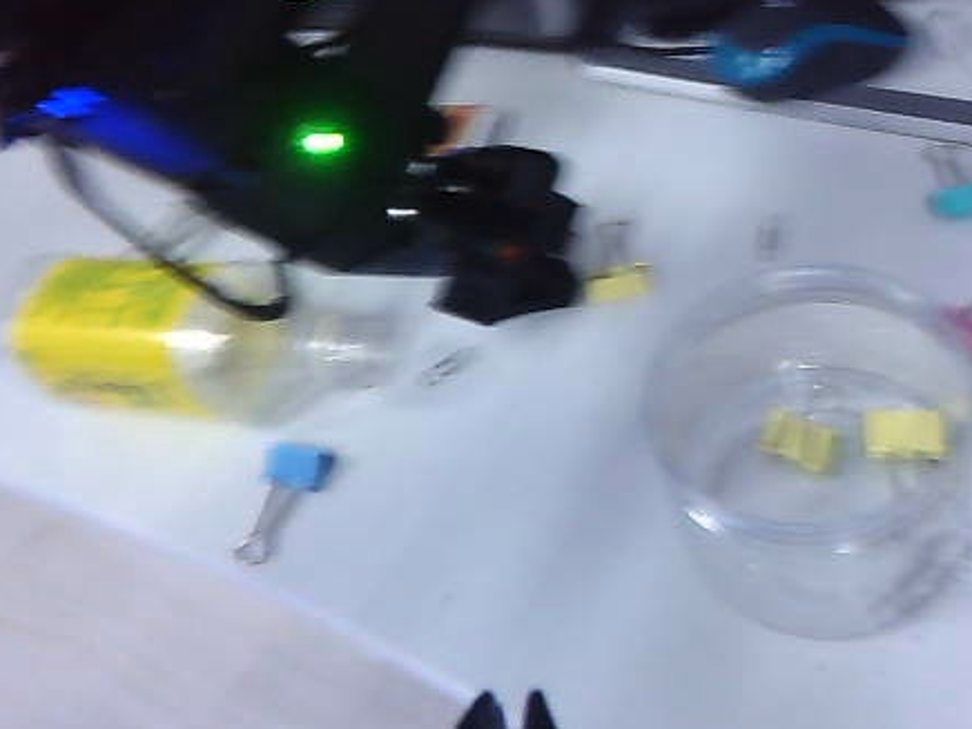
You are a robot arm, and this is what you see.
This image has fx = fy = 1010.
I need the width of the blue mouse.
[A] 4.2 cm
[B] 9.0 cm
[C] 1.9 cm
A
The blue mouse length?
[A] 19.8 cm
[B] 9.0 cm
B
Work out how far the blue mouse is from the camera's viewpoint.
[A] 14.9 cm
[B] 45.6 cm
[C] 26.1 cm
B
